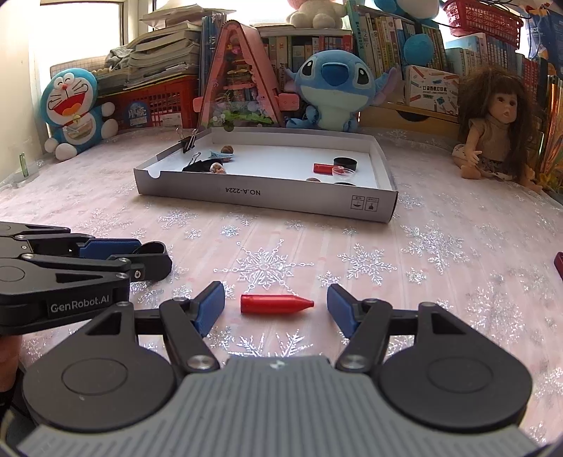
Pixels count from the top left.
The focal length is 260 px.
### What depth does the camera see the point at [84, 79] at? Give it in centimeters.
It's about 45.0 centimeters away.

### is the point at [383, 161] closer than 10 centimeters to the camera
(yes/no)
no

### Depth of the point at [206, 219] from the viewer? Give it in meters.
Estimated at 0.250 meters.

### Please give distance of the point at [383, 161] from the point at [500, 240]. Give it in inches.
It's about 7.1 inches.

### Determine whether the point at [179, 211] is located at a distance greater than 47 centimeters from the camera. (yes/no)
no

